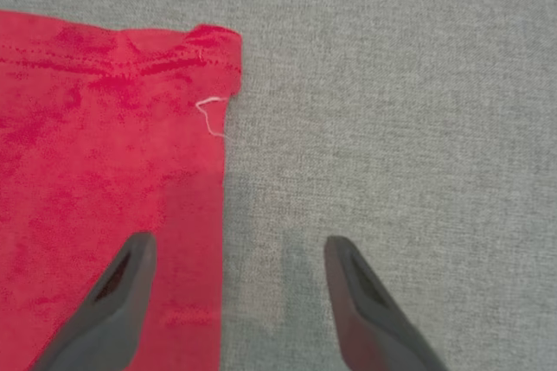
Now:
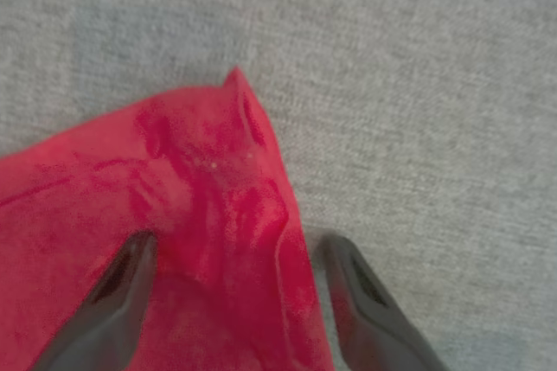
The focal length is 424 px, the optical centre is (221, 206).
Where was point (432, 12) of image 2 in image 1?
[248, 296]
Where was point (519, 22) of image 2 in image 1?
[301, 294]
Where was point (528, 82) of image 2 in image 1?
[314, 326]
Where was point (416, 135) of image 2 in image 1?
[251, 365]
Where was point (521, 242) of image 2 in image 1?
out of view
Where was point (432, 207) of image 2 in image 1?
out of view
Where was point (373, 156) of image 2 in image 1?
out of view
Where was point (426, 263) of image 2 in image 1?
out of view
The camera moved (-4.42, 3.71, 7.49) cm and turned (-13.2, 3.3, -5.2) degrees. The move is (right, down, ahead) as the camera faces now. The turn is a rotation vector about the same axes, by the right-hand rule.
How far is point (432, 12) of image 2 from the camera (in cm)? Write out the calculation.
Match in image 1: (248, 296)
Lens distortion: small
Corrected for the turn = (248, 296) rotated by (13.2, -3.3, 5.2) degrees = (219, 198)
Parallax in x = 219 - 432 = -213 px
Pixels from centre = 219 - 221 = -2 px
Depth = (focal length * move right - pixels from centre * move ahead) / parallax = (424 * (-4.42) - (-2) * 7.49) / (-213) = (-1874.08 - (-14.98)) / (-213) = -1859.1 / (-213) = 8.7 cm
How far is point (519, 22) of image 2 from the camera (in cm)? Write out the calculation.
Match in image 1: (301, 294)
Lens distortion: too large to triangulate
Depth by eye ~ 8.8 cm
